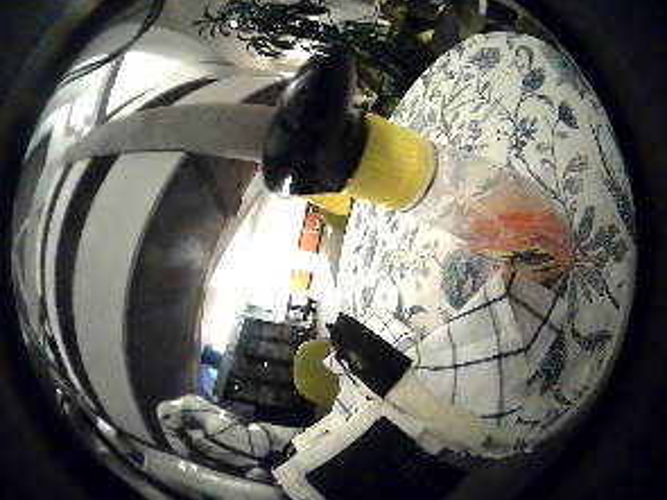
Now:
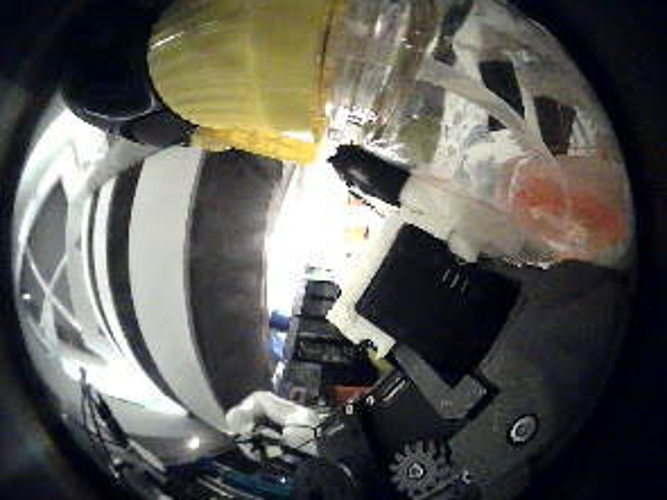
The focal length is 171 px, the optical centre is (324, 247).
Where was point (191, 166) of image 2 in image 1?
[161, 179]
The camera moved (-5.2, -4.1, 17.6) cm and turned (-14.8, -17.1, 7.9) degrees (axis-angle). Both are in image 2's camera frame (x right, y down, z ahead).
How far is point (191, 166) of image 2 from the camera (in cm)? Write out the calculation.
Match in image 1: (161, 179)
Lens distortion: too large to triangulate
Depth ≈ 129.4 cm
